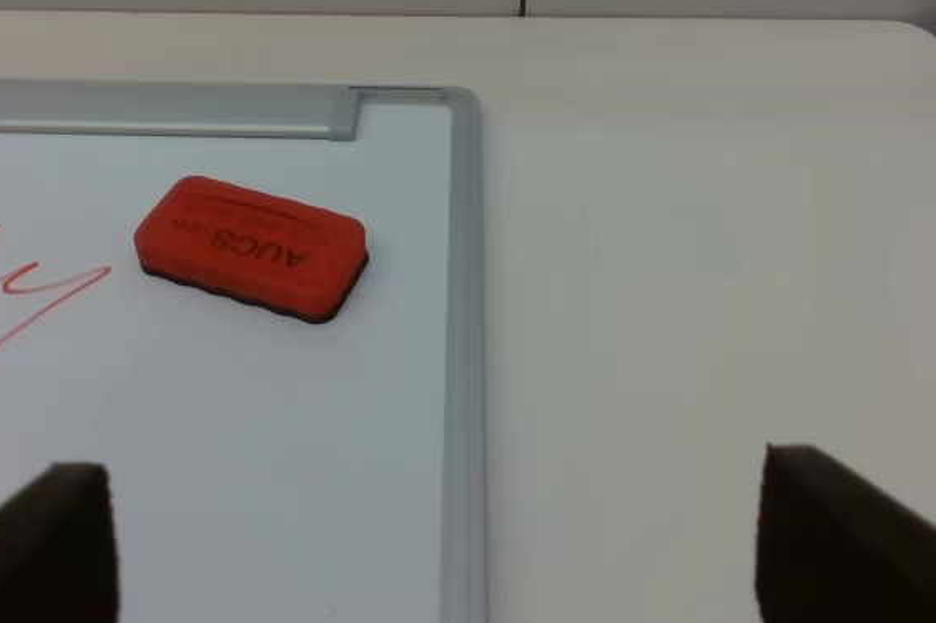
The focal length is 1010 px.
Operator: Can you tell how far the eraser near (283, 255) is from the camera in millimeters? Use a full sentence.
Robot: The eraser near (283, 255) appears at a camera distance of 457 millimeters.
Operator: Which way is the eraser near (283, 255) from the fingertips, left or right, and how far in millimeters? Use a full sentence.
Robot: The side offset from the fingertips to the eraser near (283, 255) works out to 49 millimeters left.
